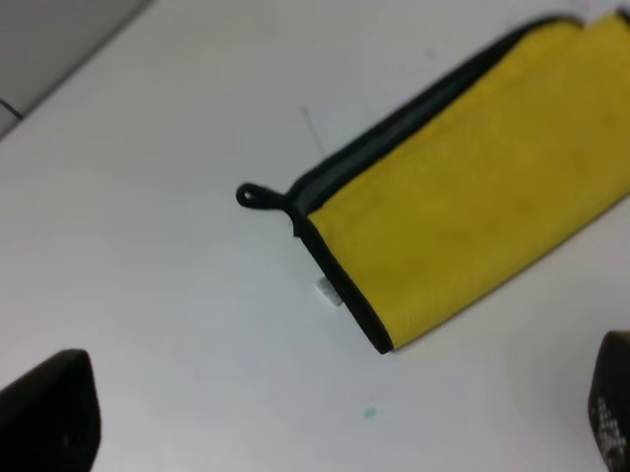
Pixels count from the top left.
Can you see the tiny white tag?
yep

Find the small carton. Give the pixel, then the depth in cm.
no small carton visible

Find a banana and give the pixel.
not in frame

Range to the spot at pixel x=261, y=323?
around 45.2 cm

Can you tell how far the spot at pixel x=547, y=178 is from the camera?
around 42.8 cm

